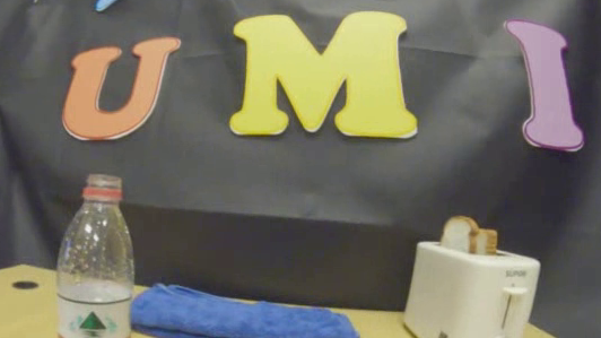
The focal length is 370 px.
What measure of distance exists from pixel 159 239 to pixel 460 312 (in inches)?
22.18

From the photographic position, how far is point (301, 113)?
0.70 metres

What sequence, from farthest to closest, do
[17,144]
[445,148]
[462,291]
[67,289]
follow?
1. [17,144]
2. [445,148]
3. [462,291]
4. [67,289]

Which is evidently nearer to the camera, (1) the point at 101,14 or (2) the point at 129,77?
(2) the point at 129,77

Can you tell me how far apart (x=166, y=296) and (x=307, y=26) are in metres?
0.67

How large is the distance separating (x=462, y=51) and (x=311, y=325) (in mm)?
637

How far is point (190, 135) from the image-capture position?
0.72 meters

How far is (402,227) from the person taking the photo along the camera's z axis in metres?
0.62

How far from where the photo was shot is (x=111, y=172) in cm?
71.6

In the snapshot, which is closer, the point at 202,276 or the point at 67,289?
the point at 67,289

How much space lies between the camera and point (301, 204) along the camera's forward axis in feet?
2.14

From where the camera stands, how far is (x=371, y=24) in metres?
0.71

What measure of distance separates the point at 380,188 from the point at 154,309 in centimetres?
44.0

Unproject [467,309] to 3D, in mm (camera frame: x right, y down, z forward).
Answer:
(216, 179, 384)

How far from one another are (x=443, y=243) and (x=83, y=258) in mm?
527

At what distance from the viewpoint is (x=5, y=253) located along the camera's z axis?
27.57 inches

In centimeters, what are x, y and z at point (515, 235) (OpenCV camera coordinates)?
(41.1, 11.5, 58.3)

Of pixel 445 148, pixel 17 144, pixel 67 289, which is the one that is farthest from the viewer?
pixel 17 144

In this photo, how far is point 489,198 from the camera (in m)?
0.60

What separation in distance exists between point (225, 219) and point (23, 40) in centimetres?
99.6

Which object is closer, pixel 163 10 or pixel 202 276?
pixel 202 276

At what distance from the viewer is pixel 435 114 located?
2.097ft

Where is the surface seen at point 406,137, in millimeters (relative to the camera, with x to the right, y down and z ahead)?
(195, -70, 645)
